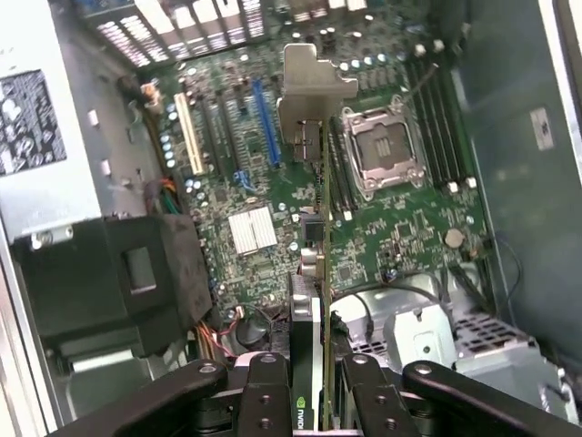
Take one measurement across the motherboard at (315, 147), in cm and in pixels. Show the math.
Actual size ≈ 30.9 cm
Edges: (180, 178), (460, 116)
Size in the image = √((460 − 180)² + (178 − 116)²) = 287 px
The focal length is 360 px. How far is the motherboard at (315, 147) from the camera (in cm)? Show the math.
Distance from the camera = focal length × actual size ÷ size in the image = 360 × 30.9 ÷ 287 = 38.8 cm
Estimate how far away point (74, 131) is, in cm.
24.3
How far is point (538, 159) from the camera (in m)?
0.289
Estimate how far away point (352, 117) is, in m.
0.382
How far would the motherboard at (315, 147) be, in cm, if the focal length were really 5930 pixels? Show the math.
Distance from the camera = focal length × actual size ÷ size in the image = 5930 × 30.9 ÷ 287 = 638.5 cm
